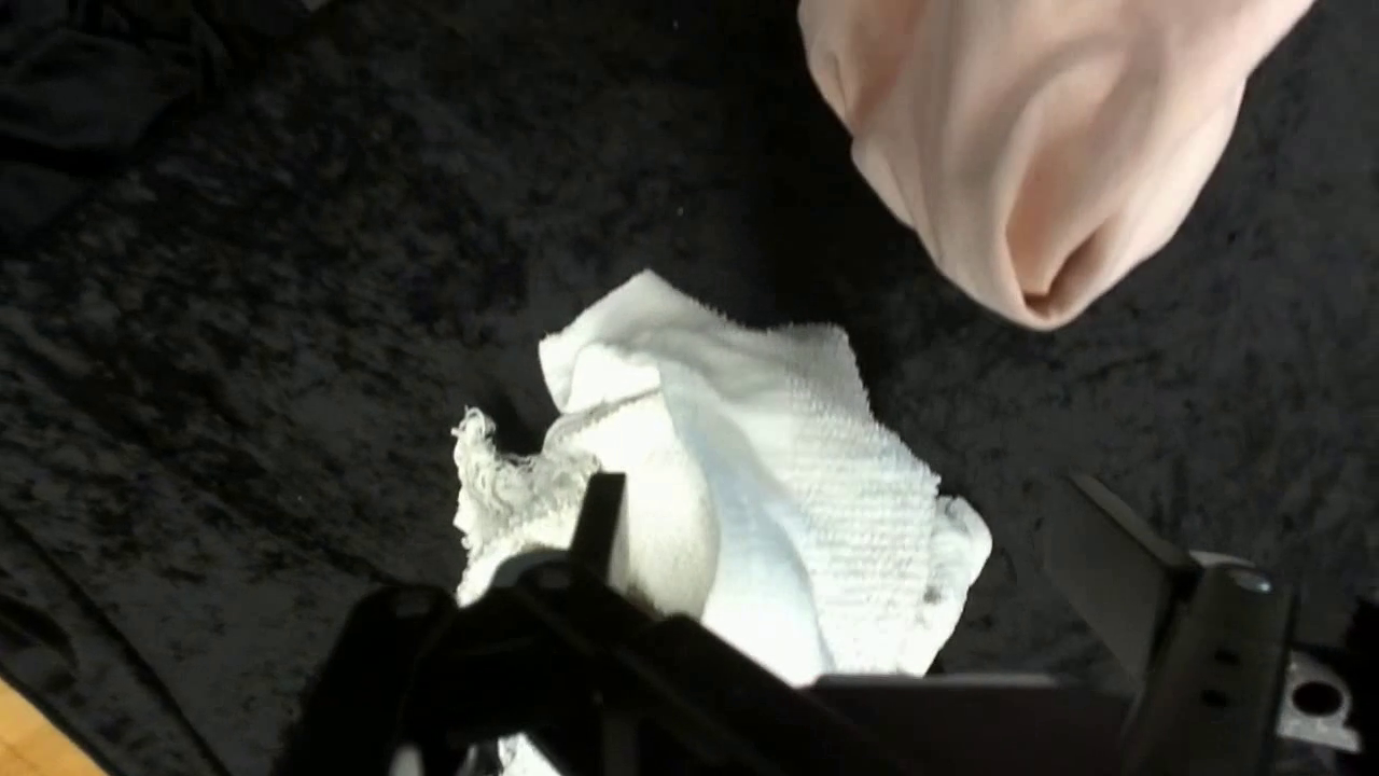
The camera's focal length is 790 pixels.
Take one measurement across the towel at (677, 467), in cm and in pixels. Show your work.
True size ~ 24.8 cm
Edges: (466, 416), (990, 543)
Size in the image = sqrt((990 - 466)**2 + (543 - 416)**2) = 539 px
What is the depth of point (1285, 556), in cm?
37.8
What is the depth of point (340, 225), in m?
0.34
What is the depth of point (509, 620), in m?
0.11
